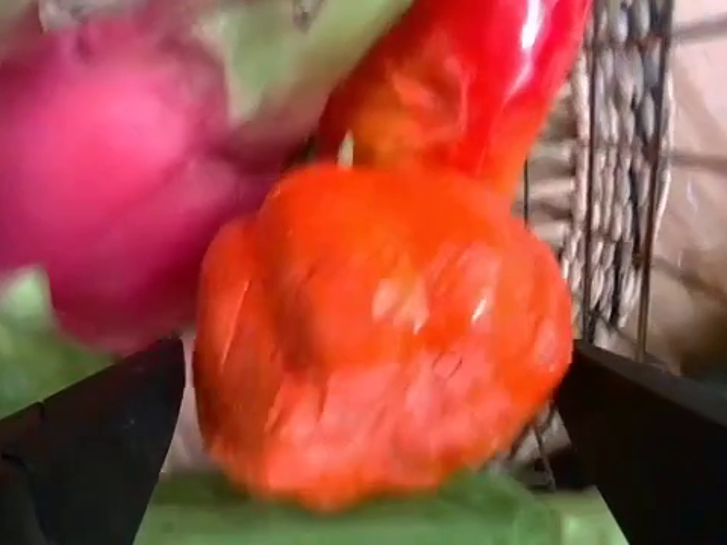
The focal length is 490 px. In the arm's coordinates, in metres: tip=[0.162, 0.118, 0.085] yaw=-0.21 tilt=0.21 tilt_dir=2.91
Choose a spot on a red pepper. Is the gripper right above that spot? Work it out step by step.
Red pepper: pixel (476, 76)
Where the gripper would land: (373, 356)
Offset right in the picture: about 0.017 m
Offset up in the picture: about 0.059 m
Picture right, in the arm's axes = (cos(yaw), sin(yaw)) = (cos(-0.21), sin(-0.21)) = (0.978, -0.208)
Picture up, in the arm's axes = (-sin(yaw), cos(yaw)) = (0.208, 0.978)
Move = offset right * picture right + offset up * picture up = 0.017 * (0.978, -0.208) + 0.059 * (0.208, 0.978) = (0.029, 0.054) m
Target = tip + move = (0.162, 0.118) + (0.029, 0.054) = (0.191, 0.172) m
Distance to move = sqrt(0.029^2 + 0.054^2) = 0.061 m
Lined up (within 0.02 m)? 0.061 >= 0.02, so no
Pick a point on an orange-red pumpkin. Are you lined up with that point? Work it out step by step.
Orange-red pumpkin: pixel (379, 333)
Where the gripper would land: (373, 356)
Offset right in the picture: about 0.004 m
Offset up in the picture: about 0.020 m
Picture right, in the arm's axes = (cos(yaw), sin(yaw)) = (cos(-0.21), sin(-0.21)) = (0.978, -0.208)
Picture up, in the arm's axes = (-sin(yaw), cos(yaw)) = (0.208, 0.978)
Move = offset right * picture right + offset up * picture up = 0.004 * (0.978, -0.208) + 0.020 * (0.208, 0.978) = (0.008, 0.019) m
Target = tip + move = (0.162, 0.118) + (0.008, 0.019) = (0.170, 0.137) m
Distance to move = sqrt(0.008^2 + 0.019^2) = 0.021 m
Lined up (within 0.02 m)? 0.021 >= 0.02, so no
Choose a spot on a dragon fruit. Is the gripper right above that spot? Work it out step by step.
Dragon fruit: pixel (91, 167)
Where the gripper would land: (373, 356)
Offset right in the picture: about -0.065 m
Offset up in the picture: about 0.039 m
Picture right, in the arm's axes = (cos(yaw), sin(yaw)) = (cos(-0.21), sin(-0.21)) = (0.978, -0.208)
Picture up, in the arm's axes = (-sin(yaw), cos(yaw)) = (0.208, 0.978)
Move = offset right * picture right + offset up * picture up = -0.065 * (0.978, -0.208) + 0.039 * (0.208, 0.978) = (-0.055, 0.052) m
Target = tip + move = (0.162, 0.118) + (-0.055, 0.052) = (0.107, 0.170) m
Distance to move = sqrt((-0.055)^2 + 0.052^2) = 0.076 m
Lined up (within 0.02 m)? 0.076 >= 0.02, so no
